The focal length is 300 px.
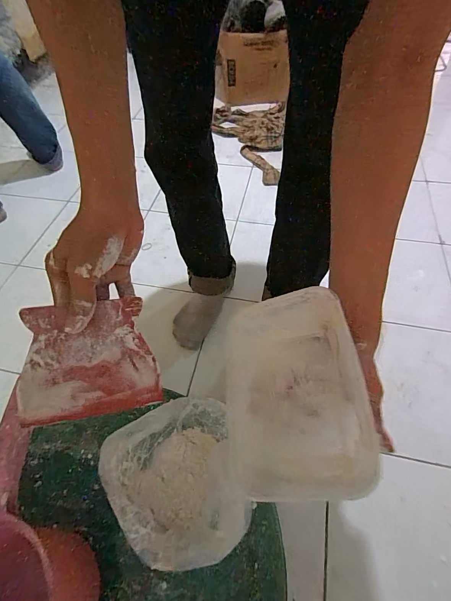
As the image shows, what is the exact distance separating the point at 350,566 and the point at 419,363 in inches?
16.33

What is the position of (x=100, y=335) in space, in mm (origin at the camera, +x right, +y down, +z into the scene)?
(-120, 33, 293)

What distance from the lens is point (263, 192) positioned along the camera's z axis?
3.537 ft

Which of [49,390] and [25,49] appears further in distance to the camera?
[25,49]

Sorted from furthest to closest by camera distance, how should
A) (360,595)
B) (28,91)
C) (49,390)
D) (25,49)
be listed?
(25,49) → (28,91) → (360,595) → (49,390)

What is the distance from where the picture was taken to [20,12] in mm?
1562

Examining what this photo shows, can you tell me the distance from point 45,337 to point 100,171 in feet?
0.525

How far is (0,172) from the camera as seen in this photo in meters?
1.227

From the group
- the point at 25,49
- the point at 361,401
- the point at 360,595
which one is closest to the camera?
the point at 361,401

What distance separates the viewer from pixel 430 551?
0.499 metres

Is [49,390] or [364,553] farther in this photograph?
[364,553]

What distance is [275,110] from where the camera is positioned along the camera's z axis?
1.337 meters

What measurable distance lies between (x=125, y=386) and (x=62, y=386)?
5.6 centimetres

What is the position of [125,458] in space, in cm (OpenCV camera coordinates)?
(-9.5, 15.1, 29.1)

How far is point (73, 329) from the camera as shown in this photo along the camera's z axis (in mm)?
272

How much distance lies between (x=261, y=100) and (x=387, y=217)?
1.315 meters

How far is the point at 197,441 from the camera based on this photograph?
0.355m

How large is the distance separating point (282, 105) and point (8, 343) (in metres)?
1.386

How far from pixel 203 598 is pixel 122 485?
0.451ft

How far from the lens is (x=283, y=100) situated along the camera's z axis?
52.78 inches

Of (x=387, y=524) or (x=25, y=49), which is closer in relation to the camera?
(x=387, y=524)

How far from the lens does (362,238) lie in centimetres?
30.6

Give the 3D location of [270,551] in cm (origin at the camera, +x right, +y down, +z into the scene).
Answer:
(4.6, 25.7, 31.1)
